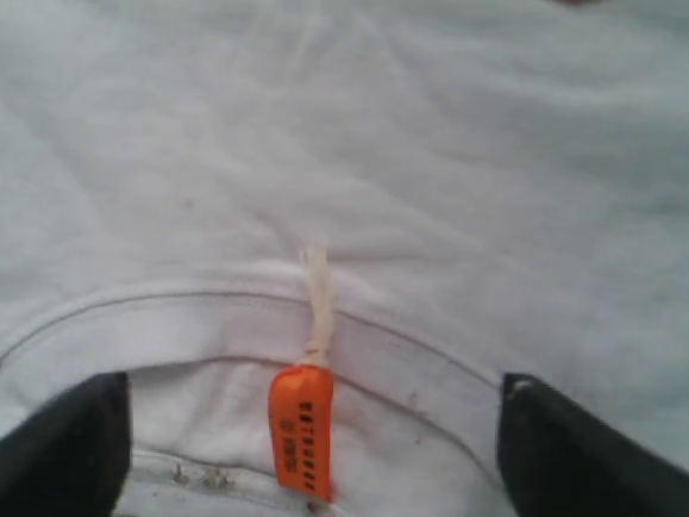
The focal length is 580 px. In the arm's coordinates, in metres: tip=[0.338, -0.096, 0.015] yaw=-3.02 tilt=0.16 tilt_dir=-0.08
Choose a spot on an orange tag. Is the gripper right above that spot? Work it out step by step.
Orange tag: pixel (300, 433)
Where the gripper would land: (323, 400)
Offset right in the picture: about -0.005 m
Offset up in the picture: about -0.009 m
Picture right, in the arm's axes = (cos(yaw), sin(yaw)) = (cos(-3.02), sin(-3.02)) = (-0.993, -0.121)
Picture up, in the arm's axes = (-sin(yaw), cos(yaw)) = (0.121, -0.993)
Move = offset right * picture right + offset up * picture up = -0.005 * (-0.993, -0.121) + (-0.009) * (0.121, -0.993) = (0.004, 0.010) m
Goal = tip + move = (0.338, -0.096) + (0.004, 0.010) = (0.342, -0.086) m
Distance to move = sqrt(0.004^2 + 0.010^2) = 0.011 m
Lined up (within 0.02 m)? 0.011 < 0.02, so yes
